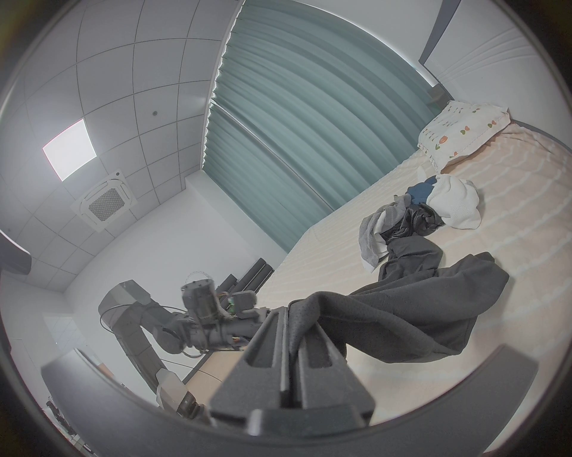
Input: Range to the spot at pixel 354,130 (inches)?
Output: I'd say 50.8 inches.
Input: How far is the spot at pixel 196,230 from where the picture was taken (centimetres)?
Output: Maybe 299.8 centimetres.
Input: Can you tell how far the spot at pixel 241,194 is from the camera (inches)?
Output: Depth: 116.2 inches.
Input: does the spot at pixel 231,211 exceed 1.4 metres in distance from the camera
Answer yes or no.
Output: Yes.
